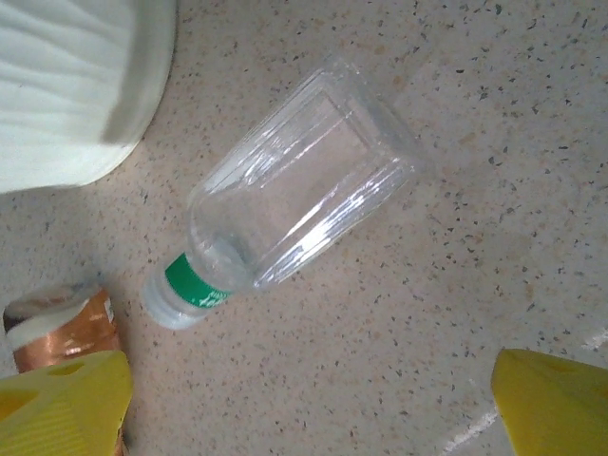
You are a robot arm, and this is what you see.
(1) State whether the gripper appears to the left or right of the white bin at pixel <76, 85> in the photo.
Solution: Right
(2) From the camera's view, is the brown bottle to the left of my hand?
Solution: Yep
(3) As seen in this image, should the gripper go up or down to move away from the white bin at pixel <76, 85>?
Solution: Down
